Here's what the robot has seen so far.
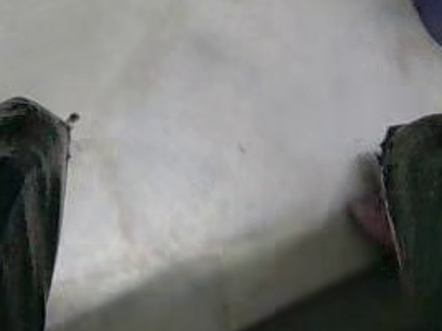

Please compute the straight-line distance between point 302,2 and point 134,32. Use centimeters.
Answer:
19.0
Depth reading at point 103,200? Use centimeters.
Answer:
64.5
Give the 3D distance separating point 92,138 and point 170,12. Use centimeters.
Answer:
15.2
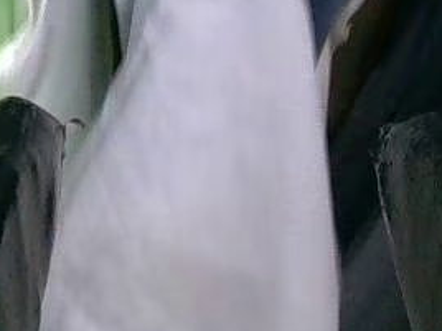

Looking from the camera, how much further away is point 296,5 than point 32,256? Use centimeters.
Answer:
9.2
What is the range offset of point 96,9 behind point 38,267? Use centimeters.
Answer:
18.6
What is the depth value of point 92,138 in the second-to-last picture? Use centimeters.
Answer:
64.7
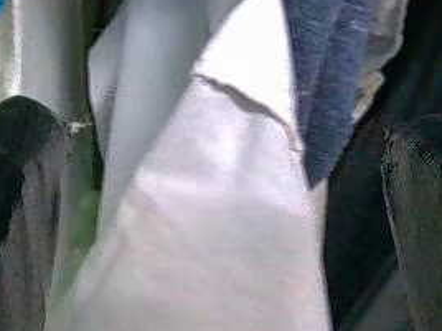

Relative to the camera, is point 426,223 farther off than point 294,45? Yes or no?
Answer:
No.
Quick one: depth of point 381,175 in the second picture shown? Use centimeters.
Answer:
11.1
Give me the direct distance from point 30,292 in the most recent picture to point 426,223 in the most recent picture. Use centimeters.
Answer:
5.2
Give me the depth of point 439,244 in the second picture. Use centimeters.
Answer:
8.6
